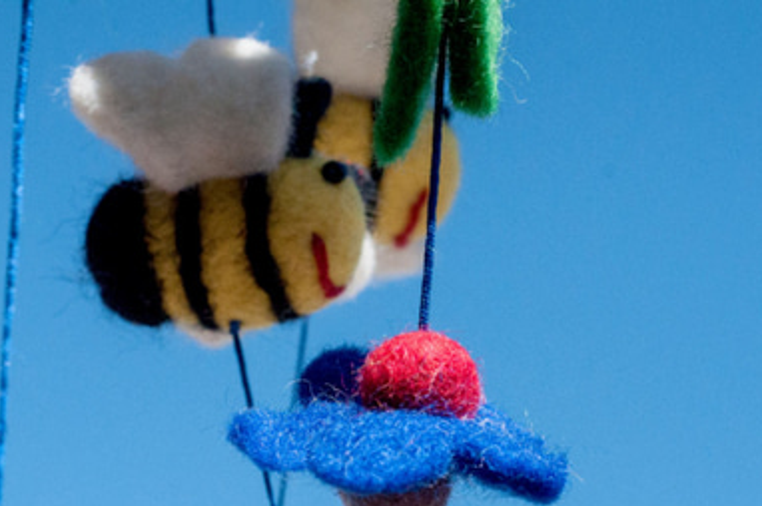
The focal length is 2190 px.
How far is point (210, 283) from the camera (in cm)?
42.9
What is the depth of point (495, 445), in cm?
38.2
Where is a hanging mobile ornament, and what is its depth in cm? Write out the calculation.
Location: (220, 190)
Edges: (140, 54), (292, 317)
Size in the image = √((292 - 140)² + (317 - 54)²) = 304 px
Actual size ≈ 6.0 cm
Distance = focal length × actual size / size in the image = 2190 × 6.0 / 304 = 43.2 cm
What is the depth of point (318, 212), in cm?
43.1
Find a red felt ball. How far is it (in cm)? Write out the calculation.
Location: (421, 377)
Edges: (360, 369), (479, 383)
Size in the image = √((479 - 360)² + (383 - 369)²) = 120 px
Actual size ≈ 2.2 cm
Distance = focal length × actual size / size in the image = 2190 × 2.2 / 120 = 40.1 cm
